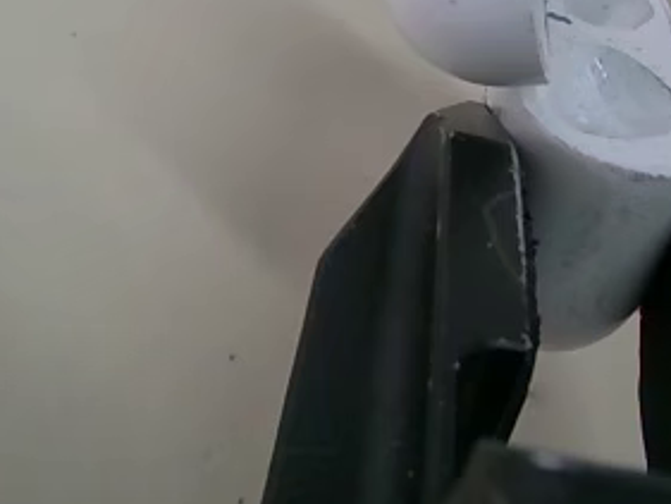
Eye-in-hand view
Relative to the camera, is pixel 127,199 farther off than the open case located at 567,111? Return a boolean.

true

